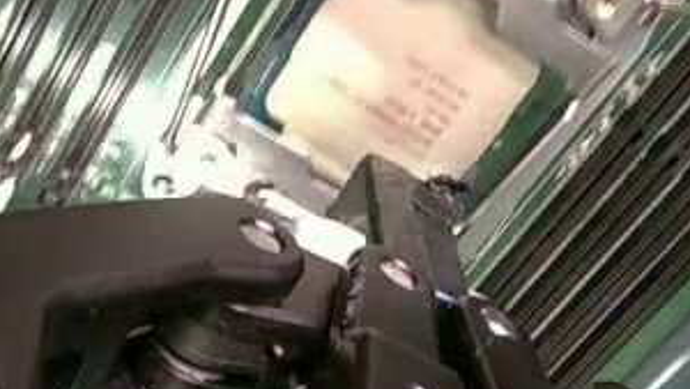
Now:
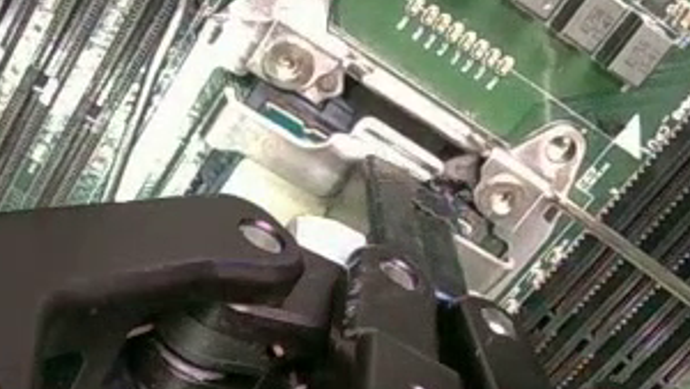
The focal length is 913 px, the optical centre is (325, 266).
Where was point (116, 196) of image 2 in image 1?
[228, 3]
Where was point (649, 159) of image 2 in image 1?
out of view
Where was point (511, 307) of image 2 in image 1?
[605, 124]
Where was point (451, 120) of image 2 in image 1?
out of view
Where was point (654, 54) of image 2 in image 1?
out of view
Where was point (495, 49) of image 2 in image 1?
out of view
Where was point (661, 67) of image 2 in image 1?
out of view
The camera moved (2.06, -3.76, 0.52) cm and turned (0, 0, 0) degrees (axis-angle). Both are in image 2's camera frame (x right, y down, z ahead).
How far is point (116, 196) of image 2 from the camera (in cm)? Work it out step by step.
In image 1: (228, 3)
Lens distortion: small
With the camera's turn undone = (228, 3) rotated by (0, 0, 0) degrees = (228, 3)
Shift in y = 3 - 196 = -193 px
Pixels from centre = 3 - 266 = -263 px
Depth = (focal length * move down - pixels from centre * move ahead) / shift = (913 * (-3.76) - (-263) * 0.52) / (-193) = (-3432.88 - (-136.76)) / (-193) = -3296.12 / (-193) = 17.1 cm
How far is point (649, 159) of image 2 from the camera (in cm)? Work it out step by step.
In image 1: out of view, so can't triangulate
Depth by eye ≈ 16.9 cm
